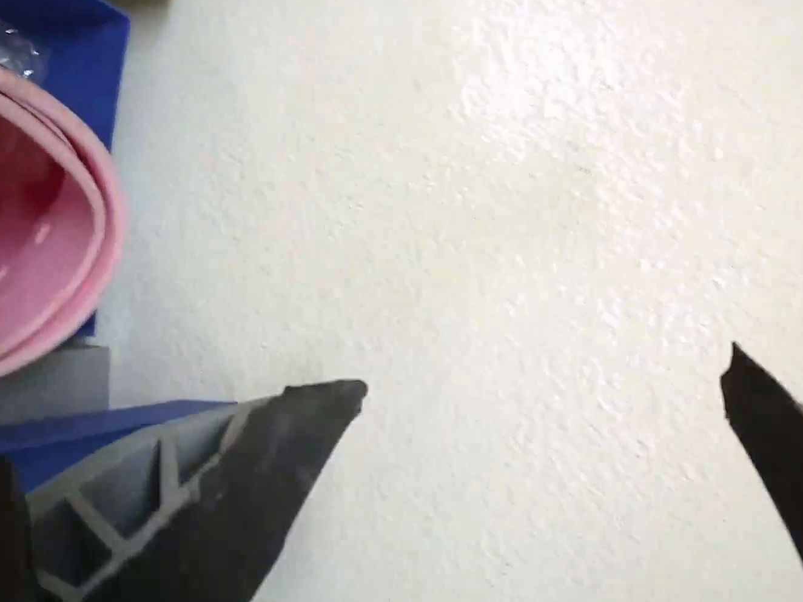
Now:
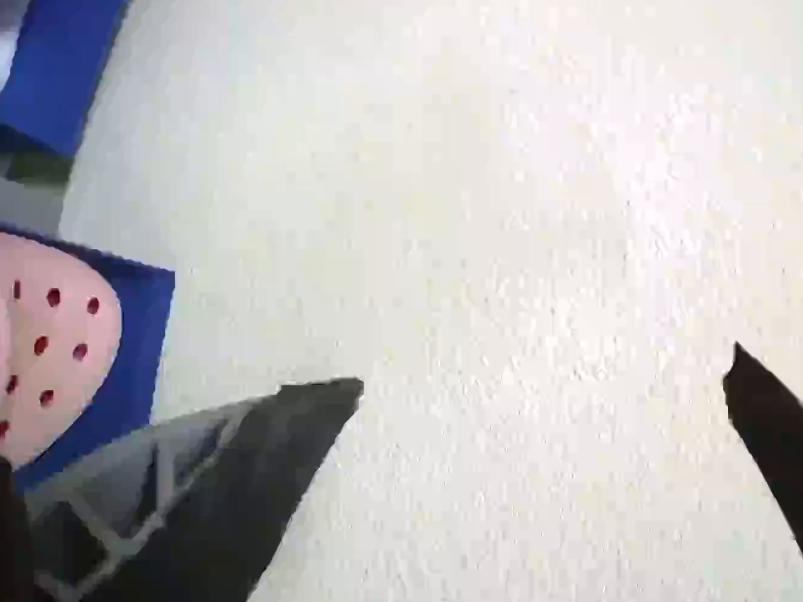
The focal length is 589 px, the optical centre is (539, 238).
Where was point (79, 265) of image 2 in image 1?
hidden
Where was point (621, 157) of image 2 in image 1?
[699, 226]
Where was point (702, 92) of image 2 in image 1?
[775, 148]
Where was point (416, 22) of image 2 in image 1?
[460, 86]
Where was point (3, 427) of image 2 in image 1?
out of view
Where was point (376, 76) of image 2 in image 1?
[424, 150]
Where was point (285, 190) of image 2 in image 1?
[342, 283]
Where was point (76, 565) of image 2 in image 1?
on the gripper
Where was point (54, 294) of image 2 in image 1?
hidden
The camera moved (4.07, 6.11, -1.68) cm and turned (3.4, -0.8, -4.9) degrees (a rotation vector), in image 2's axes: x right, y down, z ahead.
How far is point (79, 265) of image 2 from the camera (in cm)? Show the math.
Match in image 1: hidden, so can't triangulate
Estimated depth ≈ 22.7 cm
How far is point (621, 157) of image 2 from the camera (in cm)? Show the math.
Match in image 1: (699, 226)
Lens distortion: small
With the camera's turn undone = (699, 226) rotated by (-3.4, 0.8, 4.9) degrees = (707, 275)
Shift in y = 275 - 157 = 118 px
Pixels from centre = 275 - 238 = 37 px
Depth = (focal length · move down - pixels from centre · move ahead) / shift = (589 · 6.11 - 37 · (-1.68)) / 118 = (3598.79 - (-62.16)) / 118 = 3660.95 / 118 = 31.0 cm
